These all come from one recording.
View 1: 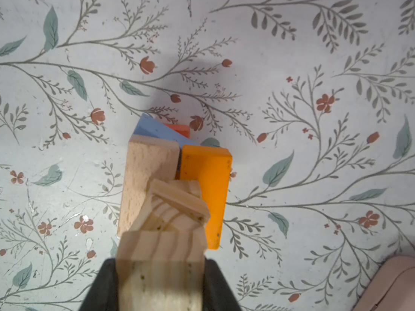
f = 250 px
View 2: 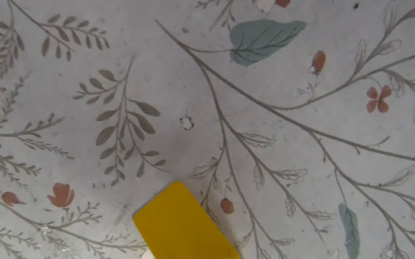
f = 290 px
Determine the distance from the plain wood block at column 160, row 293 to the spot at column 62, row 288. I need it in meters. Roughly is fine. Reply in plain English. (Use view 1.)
Approximately 0.21 m.
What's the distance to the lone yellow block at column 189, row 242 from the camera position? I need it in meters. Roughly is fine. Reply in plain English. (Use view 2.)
0.12 m.
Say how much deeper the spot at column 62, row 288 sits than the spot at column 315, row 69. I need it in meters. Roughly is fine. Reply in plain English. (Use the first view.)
Roughly 0.04 m.
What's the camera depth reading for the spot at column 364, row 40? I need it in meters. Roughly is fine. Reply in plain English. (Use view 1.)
About 0.20 m.
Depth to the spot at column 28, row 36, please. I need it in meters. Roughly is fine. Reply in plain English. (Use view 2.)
I'd estimate 0.11 m.
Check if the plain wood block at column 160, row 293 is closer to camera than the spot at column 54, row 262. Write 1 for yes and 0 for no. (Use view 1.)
1
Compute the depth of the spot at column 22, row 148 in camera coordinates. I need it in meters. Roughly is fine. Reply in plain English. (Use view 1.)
That's 0.18 m.
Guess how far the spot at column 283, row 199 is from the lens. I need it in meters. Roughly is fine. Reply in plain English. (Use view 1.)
0.23 m.
